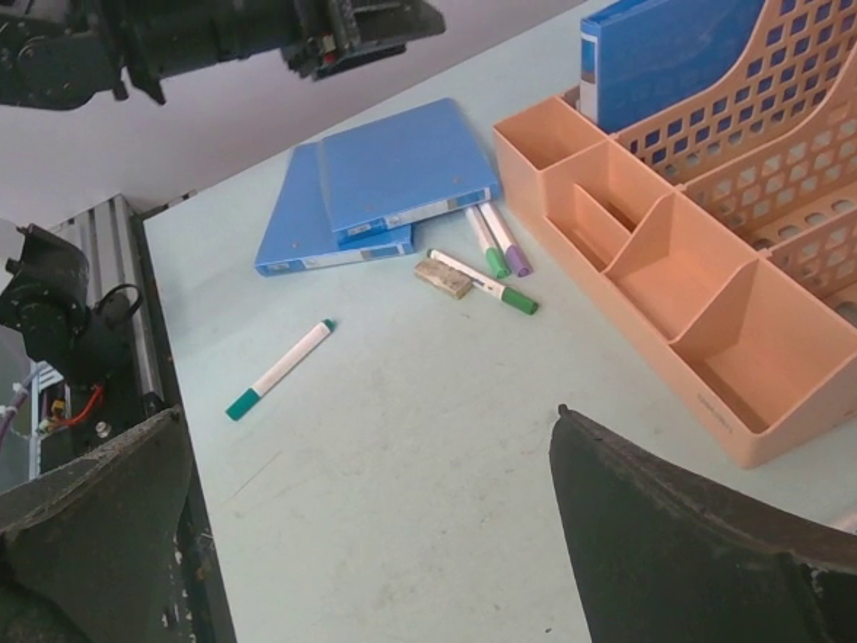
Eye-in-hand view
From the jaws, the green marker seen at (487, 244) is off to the right as seen in the photo.
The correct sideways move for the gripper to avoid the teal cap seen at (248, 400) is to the right.
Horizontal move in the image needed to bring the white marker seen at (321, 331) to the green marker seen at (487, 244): right.
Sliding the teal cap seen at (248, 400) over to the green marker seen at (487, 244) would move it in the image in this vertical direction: up.
